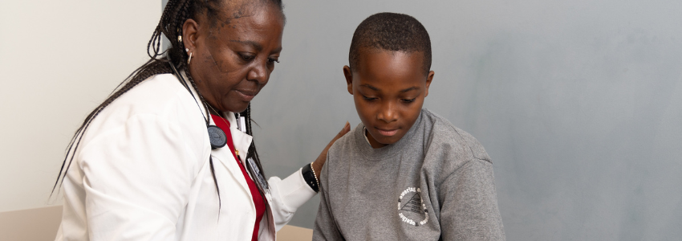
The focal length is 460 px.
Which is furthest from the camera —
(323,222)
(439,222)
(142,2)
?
(142,2)

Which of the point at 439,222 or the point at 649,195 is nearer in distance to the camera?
the point at 439,222

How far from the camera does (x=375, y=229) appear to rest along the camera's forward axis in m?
1.09

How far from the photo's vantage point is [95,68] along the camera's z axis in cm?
222

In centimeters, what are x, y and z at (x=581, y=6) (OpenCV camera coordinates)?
(81, -39, 154)

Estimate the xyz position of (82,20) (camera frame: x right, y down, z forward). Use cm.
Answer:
(-122, -47, 214)

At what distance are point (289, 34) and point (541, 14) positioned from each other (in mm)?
1103

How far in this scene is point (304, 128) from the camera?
2.13 m

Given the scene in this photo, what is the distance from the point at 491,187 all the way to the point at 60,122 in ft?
6.47

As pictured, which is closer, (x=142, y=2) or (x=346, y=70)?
(x=346, y=70)

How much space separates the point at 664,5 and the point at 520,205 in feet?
2.63

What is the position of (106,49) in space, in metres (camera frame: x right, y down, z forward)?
(-1.16, -0.35, 2.26)

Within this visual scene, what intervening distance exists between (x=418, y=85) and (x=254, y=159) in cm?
63

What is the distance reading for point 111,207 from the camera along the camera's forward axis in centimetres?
81

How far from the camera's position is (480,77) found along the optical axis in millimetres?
1696

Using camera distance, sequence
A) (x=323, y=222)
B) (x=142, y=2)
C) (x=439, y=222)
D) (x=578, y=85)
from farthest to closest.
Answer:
(x=142, y=2) > (x=578, y=85) > (x=323, y=222) > (x=439, y=222)

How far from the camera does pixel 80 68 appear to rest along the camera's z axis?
2.16 metres

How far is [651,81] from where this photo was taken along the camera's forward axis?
1459 mm

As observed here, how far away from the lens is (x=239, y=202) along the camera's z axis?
1.11 metres

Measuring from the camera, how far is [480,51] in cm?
169

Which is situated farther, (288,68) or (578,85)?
(288,68)

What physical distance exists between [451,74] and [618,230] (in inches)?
30.8

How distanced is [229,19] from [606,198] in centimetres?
135
